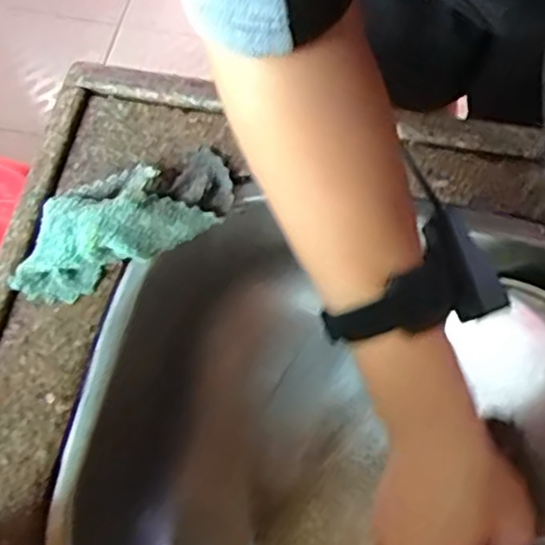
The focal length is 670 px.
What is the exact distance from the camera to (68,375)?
0.480m

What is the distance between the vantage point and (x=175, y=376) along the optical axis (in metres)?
0.582

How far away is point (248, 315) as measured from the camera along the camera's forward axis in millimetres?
611

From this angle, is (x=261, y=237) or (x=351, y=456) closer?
(x=351, y=456)

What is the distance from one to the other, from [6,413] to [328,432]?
0.741 feet

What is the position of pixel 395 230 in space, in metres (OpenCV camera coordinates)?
(0.066, -0.022, 0.350)

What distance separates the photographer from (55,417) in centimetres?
47.1

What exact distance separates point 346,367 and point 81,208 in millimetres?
230

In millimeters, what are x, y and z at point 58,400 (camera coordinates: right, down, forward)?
(-143, 86, 475)

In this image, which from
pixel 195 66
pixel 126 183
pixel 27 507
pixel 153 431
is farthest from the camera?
pixel 195 66

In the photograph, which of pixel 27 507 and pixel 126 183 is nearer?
pixel 27 507

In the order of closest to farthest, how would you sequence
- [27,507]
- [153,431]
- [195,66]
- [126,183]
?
[27,507], [126,183], [153,431], [195,66]

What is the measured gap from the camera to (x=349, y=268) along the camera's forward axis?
353 mm

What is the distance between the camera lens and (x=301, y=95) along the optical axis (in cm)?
32.8

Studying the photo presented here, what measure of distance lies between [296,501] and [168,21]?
1.265m

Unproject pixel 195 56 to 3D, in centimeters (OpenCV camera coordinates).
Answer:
(-16.5, -47.4, 149.4)

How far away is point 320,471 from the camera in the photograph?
50.0 centimetres

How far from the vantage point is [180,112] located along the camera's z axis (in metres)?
0.534

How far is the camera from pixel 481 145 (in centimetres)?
48.7

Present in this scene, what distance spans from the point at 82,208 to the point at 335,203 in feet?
0.697

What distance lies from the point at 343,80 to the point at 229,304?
0.990ft

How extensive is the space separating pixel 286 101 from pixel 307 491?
29.8 centimetres

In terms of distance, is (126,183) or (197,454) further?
(197,454)
